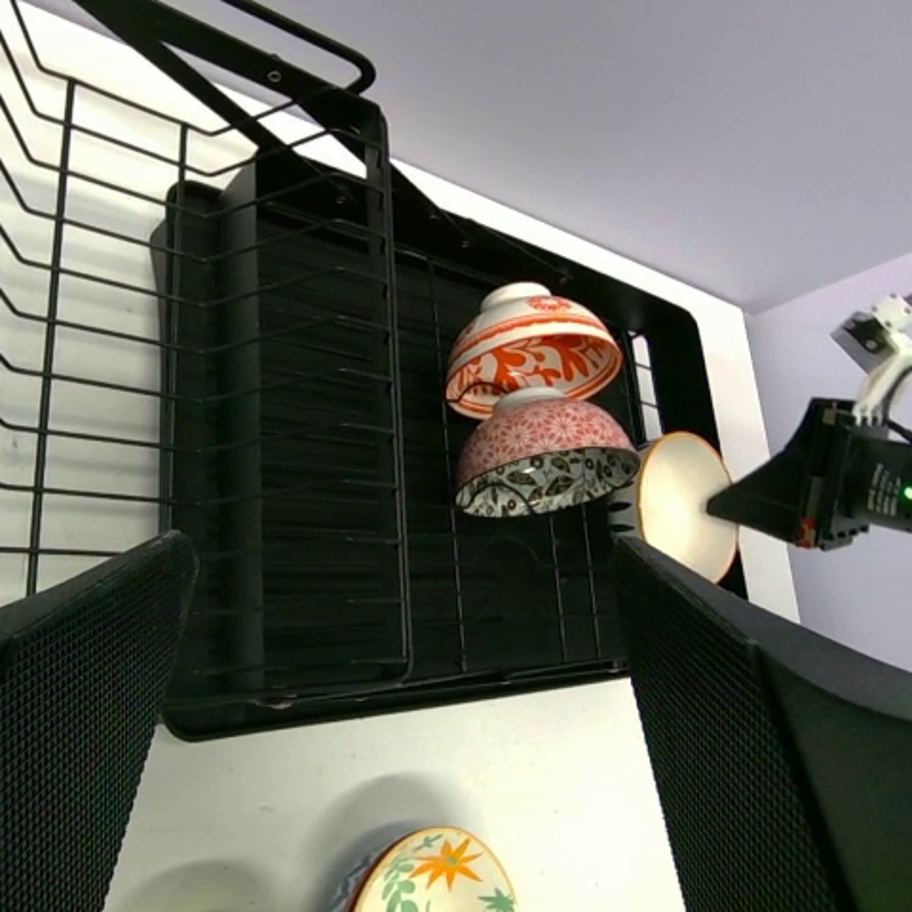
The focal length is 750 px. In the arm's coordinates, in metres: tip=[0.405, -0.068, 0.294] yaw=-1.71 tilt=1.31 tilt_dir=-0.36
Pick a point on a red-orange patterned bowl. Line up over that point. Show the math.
Red-orange patterned bowl: at (496, 346)
Going straight down, the gripper lands at: (48, 648)
Offset right in the image ≈ 0.188 m
Offset up in the image ≈ 0.179 m
Image right, in the arm's axes = (cos(yaw), sin(yaw)) = (cos(-1.71), sin(-1.71)) = (-0.139, -0.990)
Image up, in the arm's axes = (-sin(yaw), cos(yaw)) = (0.990, -0.139)
Move = offset right * image right + offset up * image up = 0.188 * (-0.139, -0.990) + 0.179 * (0.990, -0.139) = (0.151, -0.211) m
Target = tip + move = (0.405, -0.068) + (0.151, -0.211) = (0.556, -0.279) m
Length of the move = sqrt(0.151^2 + (-0.211)^2) = 0.259 m
Lined up before the move (within 0.02 m)? 0.259 >= 0.02, so no
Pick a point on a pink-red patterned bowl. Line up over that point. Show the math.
Pink-red patterned bowl: at (538, 475)
Going straight down, the gripper lands at: (48, 648)
Offset right in the image ≈ 0.271 m
Offset up in the image ≈ 0.129 m
Image right, in the arm's axes = (cos(yaw), sin(yaw)) = (cos(-1.71), sin(-1.71)) = (-0.139, -0.990)
Image up, in the arm's axes = (-sin(yaw), cos(yaw)) = (0.990, -0.139)
Move = offset right * image right + offset up * image up = 0.271 * (-0.139, -0.990) + 0.129 * (0.990, -0.139) = (0.090, -0.286) m
Target = tip + move = (0.405, -0.068) + (0.090, -0.286) = (0.495, -0.354) m
Length of the move = sqrt(0.090^2 + (-0.286)^2) = 0.300 m
Lined up before the move (within 0.02 m)? 0.300 >= 0.02, so no
